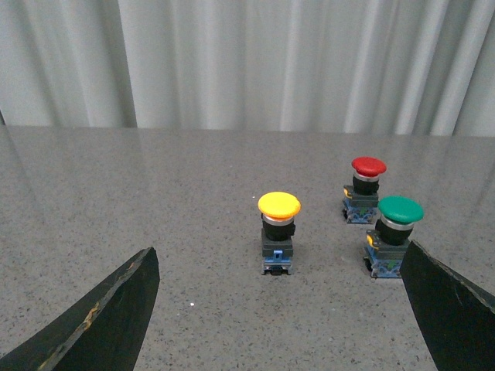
In a Ken Burns effect going from the red-capped push-button at x=368, y=166 to the yellow-capped push-button at x=277, y=205, does the view drift left or right?

left

Which would a vertical shutter slit moving right-to-left across the frame expose last, the green-capped push-button at x=399, y=209 or the yellow-capped push-button at x=277, y=205?

the yellow-capped push-button

If the green-capped push-button at x=399, y=209 must leave the photo by the nearest side, which way does it travel, left or right?

right

Which half, bottom or top, does the red-capped push-button at x=368, y=166 occupy after the frame is given a three-quarter turn anticlockwise?

bottom

